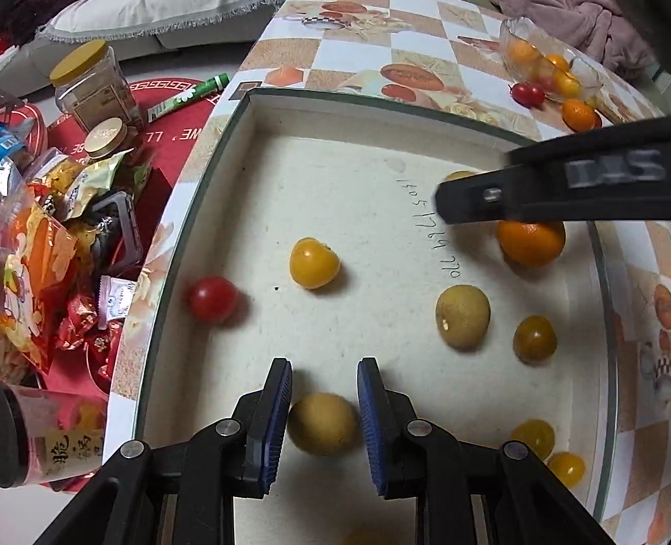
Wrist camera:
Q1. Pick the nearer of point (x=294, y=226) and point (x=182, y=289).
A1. point (x=182, y=289)

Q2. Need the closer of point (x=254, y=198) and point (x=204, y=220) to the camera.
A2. point (x=204, y=220)

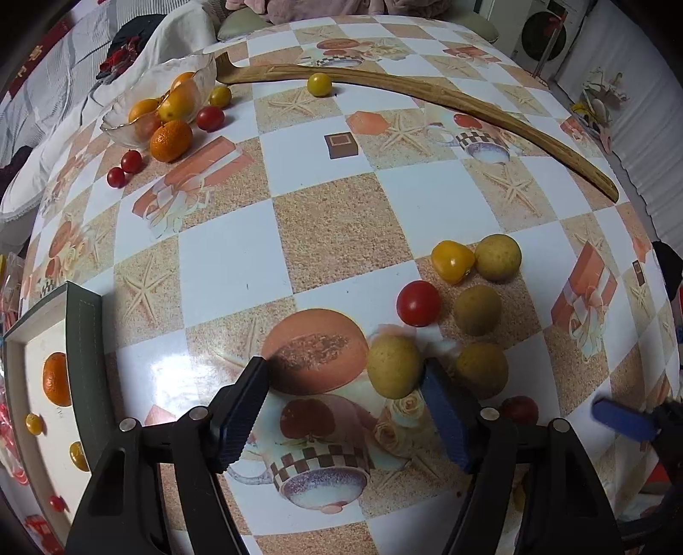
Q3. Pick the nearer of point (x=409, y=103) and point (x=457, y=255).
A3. point (x=457, y=255)

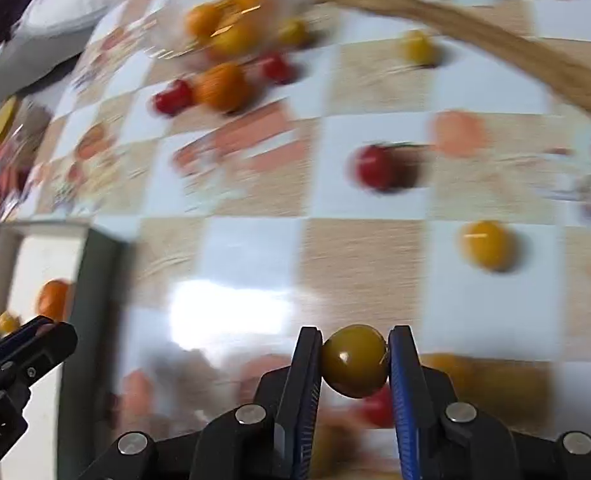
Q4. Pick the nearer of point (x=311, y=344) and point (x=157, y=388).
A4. point (x=311, y=344)

